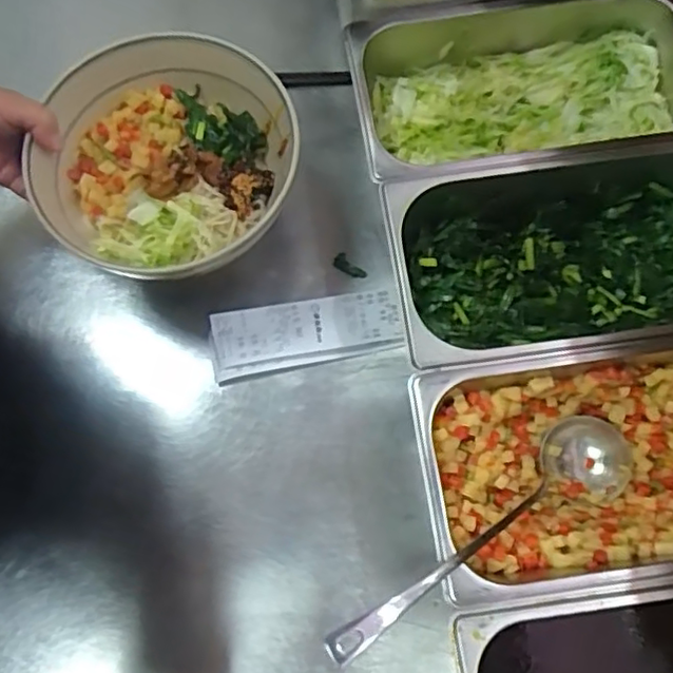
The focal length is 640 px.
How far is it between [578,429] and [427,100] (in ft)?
1.157

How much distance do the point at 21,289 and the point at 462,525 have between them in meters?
0.482

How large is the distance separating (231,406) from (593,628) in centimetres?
64.6

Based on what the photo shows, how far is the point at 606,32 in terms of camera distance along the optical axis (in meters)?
0.651

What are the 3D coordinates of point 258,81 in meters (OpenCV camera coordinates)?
(-0.068, -0.224, 0.568)

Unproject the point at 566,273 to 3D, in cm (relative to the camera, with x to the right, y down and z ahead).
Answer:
(22.3, -6.1, 62.4)

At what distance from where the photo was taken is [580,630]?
911 mm

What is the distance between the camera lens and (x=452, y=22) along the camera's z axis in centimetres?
62.7

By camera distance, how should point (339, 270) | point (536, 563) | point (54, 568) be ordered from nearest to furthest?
point (536, 563), point (54, 568), point (339, 270)

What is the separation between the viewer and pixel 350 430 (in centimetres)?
60.0

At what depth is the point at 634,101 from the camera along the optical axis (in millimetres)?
650

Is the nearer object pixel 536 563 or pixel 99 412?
pixel 536 563

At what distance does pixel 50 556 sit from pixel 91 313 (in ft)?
0.748

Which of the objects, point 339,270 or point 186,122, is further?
point 339,270

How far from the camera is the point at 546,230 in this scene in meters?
0.616

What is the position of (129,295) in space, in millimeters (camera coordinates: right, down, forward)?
(-206, -40, 641)

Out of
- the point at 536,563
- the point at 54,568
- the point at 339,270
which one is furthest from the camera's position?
the point at 339,270

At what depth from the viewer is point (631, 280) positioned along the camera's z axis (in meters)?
0.619

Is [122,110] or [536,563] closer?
[536,563]

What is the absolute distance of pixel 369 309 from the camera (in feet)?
2.067

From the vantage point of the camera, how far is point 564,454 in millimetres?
567

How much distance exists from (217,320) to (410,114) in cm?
28.3

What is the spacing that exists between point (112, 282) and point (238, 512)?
259 mm
